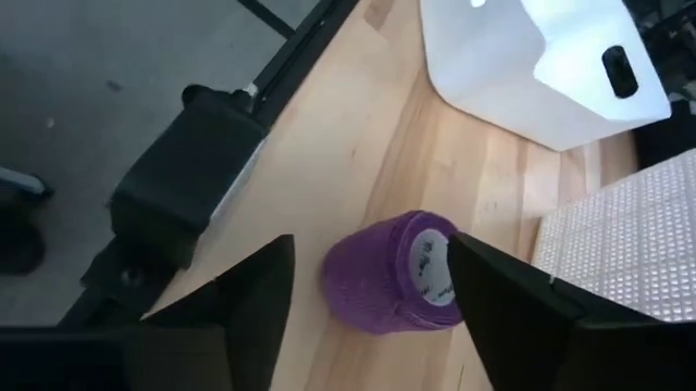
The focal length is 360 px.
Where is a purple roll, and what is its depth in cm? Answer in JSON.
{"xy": [393, 270], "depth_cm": 12.6}
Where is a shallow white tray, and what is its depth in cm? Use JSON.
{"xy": [532, 65], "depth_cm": 21.8}
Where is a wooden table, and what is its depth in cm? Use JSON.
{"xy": [359, 141], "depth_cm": 20.6}
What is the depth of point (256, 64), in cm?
116.6
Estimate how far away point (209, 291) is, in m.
0.070
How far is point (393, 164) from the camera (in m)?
0.215
